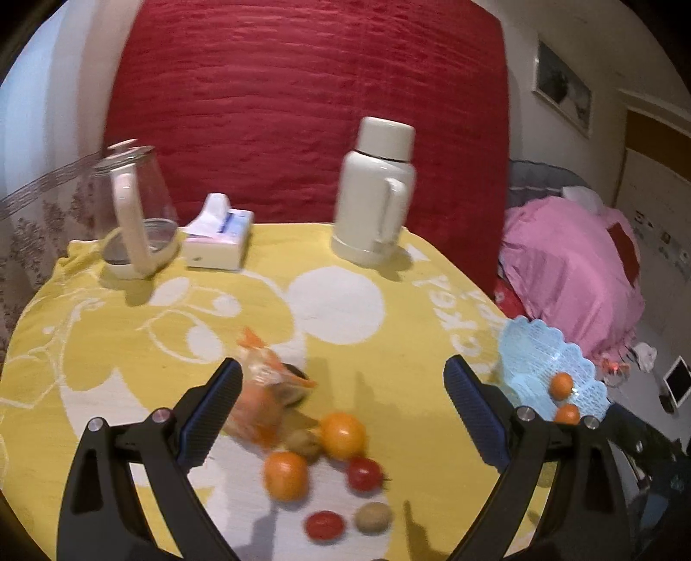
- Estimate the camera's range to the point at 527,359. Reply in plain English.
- The point at 527,359 sits about 29.7 cm away.
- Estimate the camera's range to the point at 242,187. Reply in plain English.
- The point at 242,187 sits about 79.9 cm away.
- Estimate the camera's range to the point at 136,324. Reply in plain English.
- The point at 136,324 sits about 25.5 cm away.
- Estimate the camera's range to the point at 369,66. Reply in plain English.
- The point at 369,66 sits about 73.7 cm away.
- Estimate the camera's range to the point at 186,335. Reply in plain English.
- The point at 186,335 sits about 26.5 cm away.
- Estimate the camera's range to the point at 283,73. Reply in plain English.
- The point at 283,73 sits about 68.1 cm away.
